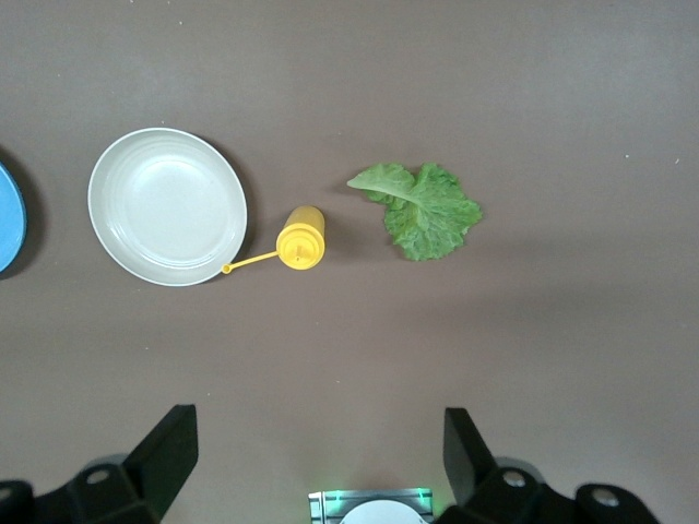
Query: If the yellow plastic squeeze bottle at x=301, y=237 were moved slightly leftward in the frame, would it get farther from the lettuce in the image?
A) yes
B) no
Result: A
Query: If the lettuce were stacked directly on top of the yellow plastic squeeze bottle at x=301, y=237, which way would the lettuce have to shift sideways in the image: left or right?
A) left
B) right
Result: A
